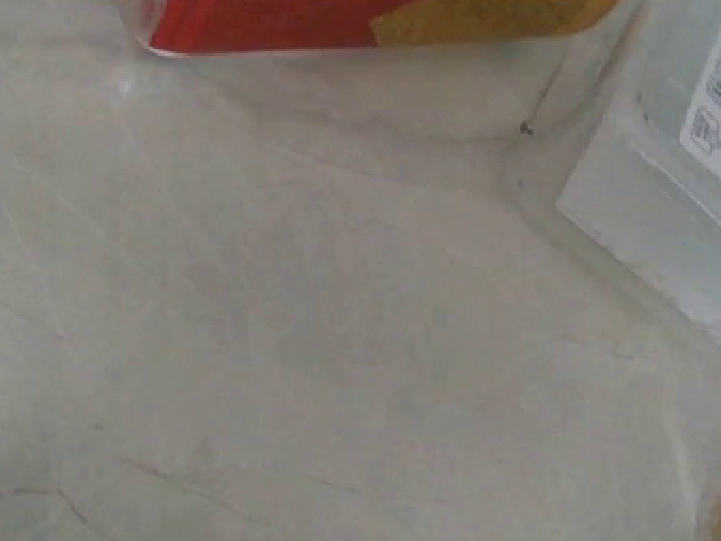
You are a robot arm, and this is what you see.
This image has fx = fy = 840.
closest to cam between point (x=351, y=437) and point (x=484, y=236)?
A: point (x=351, y=437)
B: point (x=484, y=236)
A
Point (x=118, y=225) or point (x=595, y=411), which one's closer?
A: point (x=118, y=225)
B: point (x=595, y=411)
A
Measured from the camera, is point (x=114, y=306) farther than point (x=546, y=165)?
A: No
B: Yes
A
So how far away from us is point (x=431, y=133) in this picture?
A: 260 millimeters
B: 392 millimeters
C: 173 millimeters
D: 591 millimeters
A
From point (x=546, y=165), how far is point (x=595, y=411)?
A: 45 millimeters
B: 26 millimeters
C: 139 millimeters
D: 79 millimeters
D
